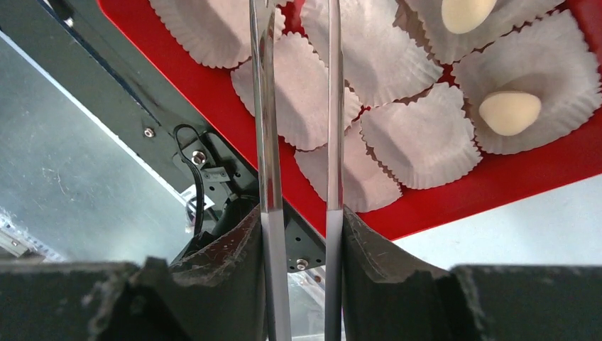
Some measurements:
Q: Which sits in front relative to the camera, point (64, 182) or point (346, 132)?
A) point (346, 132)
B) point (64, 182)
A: A
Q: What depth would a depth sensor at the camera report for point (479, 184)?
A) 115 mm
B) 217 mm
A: B
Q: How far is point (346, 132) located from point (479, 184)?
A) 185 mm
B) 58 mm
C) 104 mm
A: C
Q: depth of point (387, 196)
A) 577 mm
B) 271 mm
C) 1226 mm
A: B
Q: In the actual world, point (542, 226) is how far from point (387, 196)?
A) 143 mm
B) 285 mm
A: A
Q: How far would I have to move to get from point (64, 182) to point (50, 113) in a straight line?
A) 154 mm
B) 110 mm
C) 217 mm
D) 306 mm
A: B
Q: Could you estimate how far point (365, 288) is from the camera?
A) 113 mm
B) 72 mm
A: B
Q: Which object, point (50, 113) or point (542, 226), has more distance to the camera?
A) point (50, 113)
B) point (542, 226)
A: A
